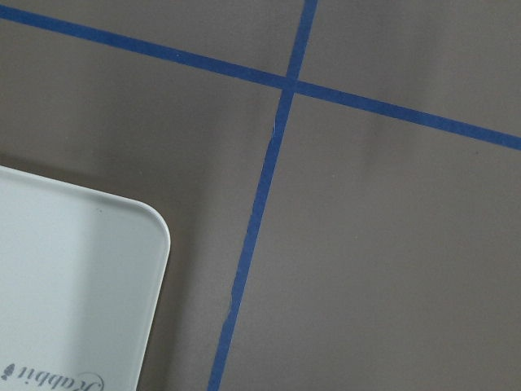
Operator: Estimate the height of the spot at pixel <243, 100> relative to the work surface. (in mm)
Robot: 0
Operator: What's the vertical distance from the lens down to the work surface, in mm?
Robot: 309
